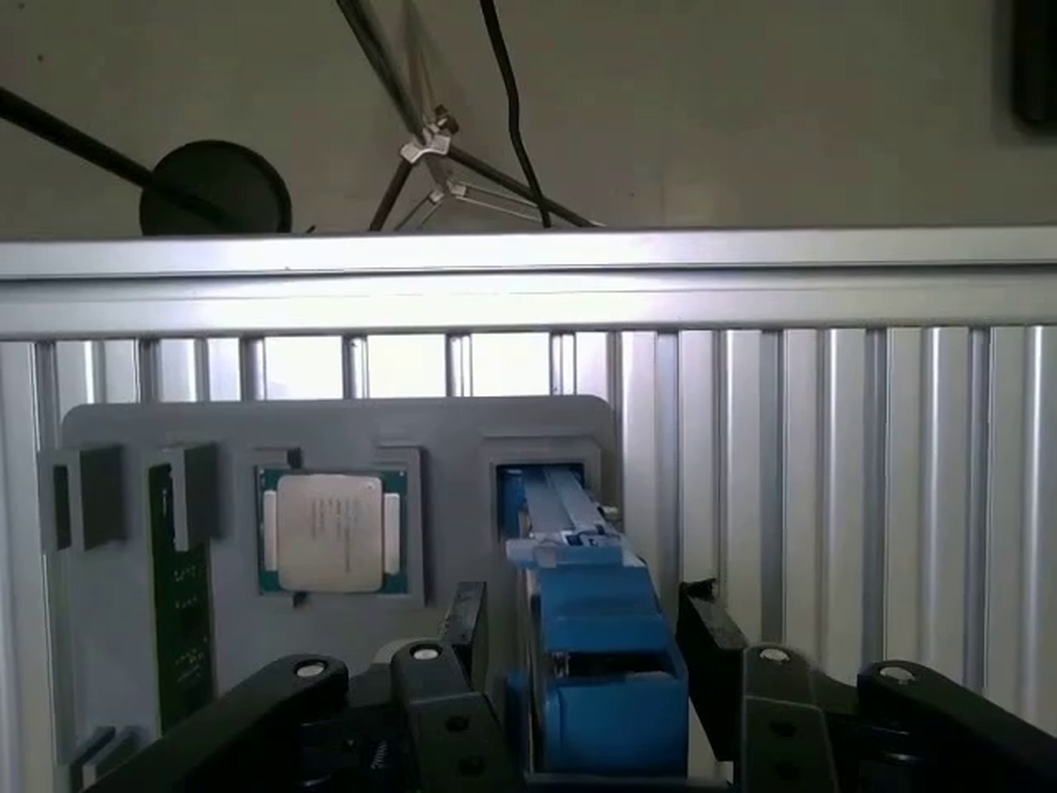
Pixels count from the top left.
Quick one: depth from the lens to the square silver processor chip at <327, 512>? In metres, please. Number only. 0.226
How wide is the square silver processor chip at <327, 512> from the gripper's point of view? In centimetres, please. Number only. 3.7
